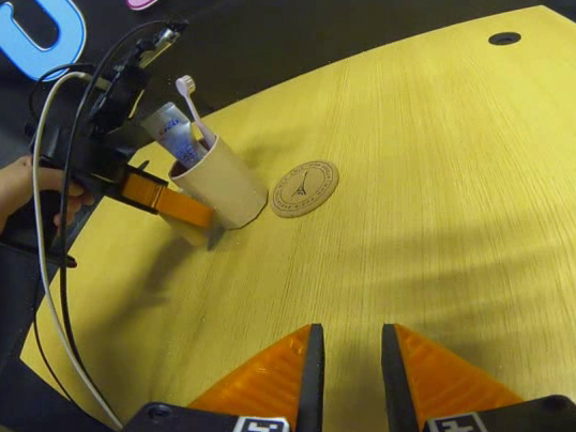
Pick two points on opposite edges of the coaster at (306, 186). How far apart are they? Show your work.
Physical span ~ 8.9 cm
Edges: (274, 209), (335, 168)
Span in the image = sqrt((335 - 274)**2 + (209 - 168)**2) = 73 px
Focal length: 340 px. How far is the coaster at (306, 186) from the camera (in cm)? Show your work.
Distance = focal length * physical span / span in the image = 340 * 8.9 / 73 = 41.5 cm
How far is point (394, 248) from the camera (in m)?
0.28
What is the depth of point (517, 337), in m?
0.17
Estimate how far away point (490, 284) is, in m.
0.21
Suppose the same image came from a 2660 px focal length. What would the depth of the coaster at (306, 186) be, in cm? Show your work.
Distance = focal length * physical span / span in the image = 2660 * 8.9 / 73 = 324.3 cm
